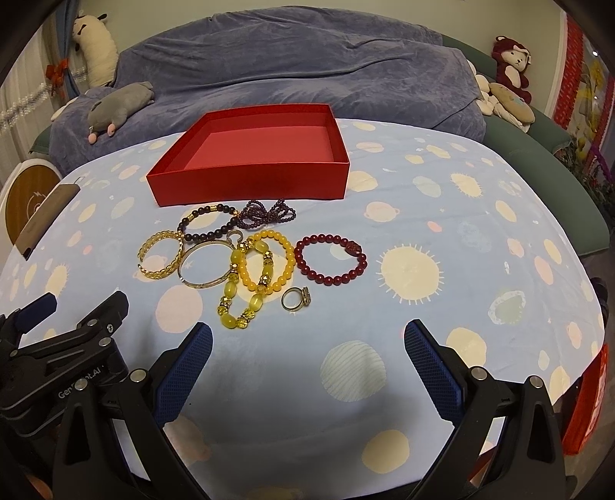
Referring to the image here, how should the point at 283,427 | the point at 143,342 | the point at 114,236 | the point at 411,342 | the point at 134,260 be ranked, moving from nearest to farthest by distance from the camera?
the point at 411,342 → the point at 283,427 → the point at 143,342 → the point at 134,260 → the point at 114,236

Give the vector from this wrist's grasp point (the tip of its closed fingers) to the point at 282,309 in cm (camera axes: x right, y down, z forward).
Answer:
(-2.2, 0.4, 6.0)

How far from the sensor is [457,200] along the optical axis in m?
0.29

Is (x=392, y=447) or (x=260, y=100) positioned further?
(x=260, y=100)

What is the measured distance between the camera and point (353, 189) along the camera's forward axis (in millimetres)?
284

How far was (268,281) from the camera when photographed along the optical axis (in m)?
0.20

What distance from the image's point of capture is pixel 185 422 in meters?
0.13

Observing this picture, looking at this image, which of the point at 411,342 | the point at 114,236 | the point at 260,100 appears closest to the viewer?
the point at 411,342

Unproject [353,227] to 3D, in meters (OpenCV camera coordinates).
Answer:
(0.047, -0.033, 0.246)

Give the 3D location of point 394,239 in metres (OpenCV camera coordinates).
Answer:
(0.089, -0.020, 0.236)

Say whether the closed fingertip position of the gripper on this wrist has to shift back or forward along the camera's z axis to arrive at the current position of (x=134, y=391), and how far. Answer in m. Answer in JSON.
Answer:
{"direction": "back", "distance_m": 0.076}

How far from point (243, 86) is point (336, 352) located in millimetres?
1124

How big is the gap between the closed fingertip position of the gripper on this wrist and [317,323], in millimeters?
55

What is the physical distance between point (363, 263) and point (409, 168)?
213 millimetres

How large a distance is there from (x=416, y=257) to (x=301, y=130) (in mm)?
318

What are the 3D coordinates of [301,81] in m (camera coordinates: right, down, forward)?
(-0.031, -0.825, 0.885)

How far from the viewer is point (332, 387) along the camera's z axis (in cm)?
15.1

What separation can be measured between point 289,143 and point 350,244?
23.3 centimetres

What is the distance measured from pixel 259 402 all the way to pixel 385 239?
0.19 m

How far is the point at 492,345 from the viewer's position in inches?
6.37

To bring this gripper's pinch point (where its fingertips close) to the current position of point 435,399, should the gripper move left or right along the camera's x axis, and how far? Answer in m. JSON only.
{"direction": "right", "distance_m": 0.050}

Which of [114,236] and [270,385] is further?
[114,236]

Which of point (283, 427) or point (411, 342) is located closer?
point (411, 342)

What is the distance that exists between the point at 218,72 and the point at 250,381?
1.38 m

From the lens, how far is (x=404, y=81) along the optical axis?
850 mm

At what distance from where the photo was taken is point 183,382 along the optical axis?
3.00 inches

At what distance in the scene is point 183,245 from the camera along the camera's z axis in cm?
22.7
